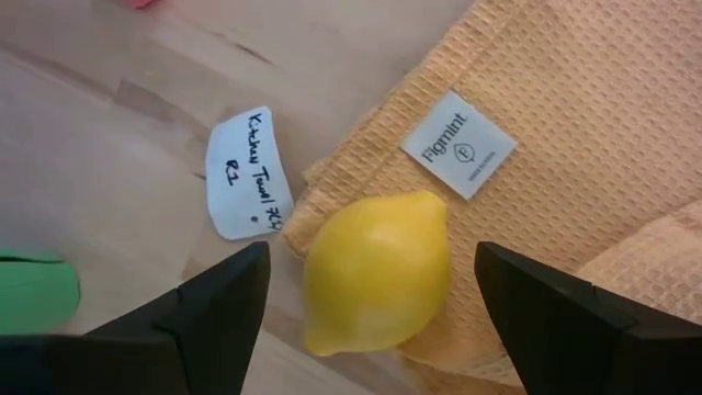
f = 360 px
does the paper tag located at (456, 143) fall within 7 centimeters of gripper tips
Yep
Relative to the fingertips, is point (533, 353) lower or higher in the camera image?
Lower
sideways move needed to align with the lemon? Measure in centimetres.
Left: 0.2 centimeters
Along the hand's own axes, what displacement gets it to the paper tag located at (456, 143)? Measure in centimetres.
Right: 2.7 centimeters / up: 2.9 centimeters / forward: 2.6 centimeters
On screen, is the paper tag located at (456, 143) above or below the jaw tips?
Above
